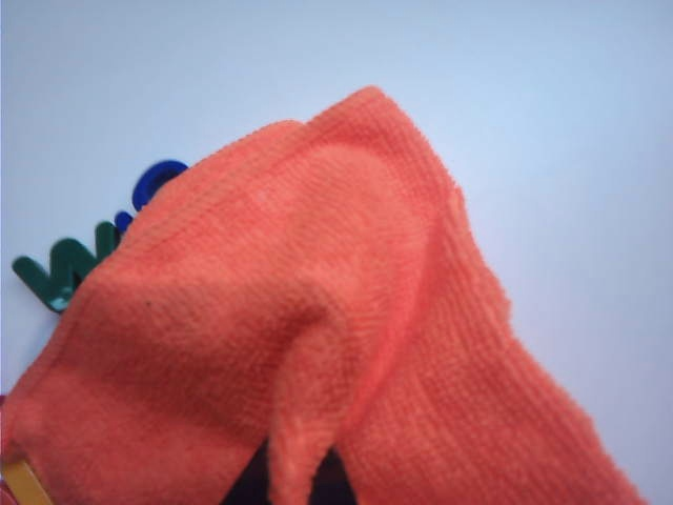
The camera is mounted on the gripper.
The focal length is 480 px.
Looking at this photo, what's the depth of the green letter at column 64, row 269? 6.0 inches
Which would the camera see as farther away: the surface at column 31, row 37 or the surface at column 395, row 479? the surface at column 31, row 37
Estimate the true distance between the green letter at column 64, row 269 and the surface at column 31, row 37. 3.9 inches
What's the camera's distance to the surface at column 135, row 63? 7.1 inches
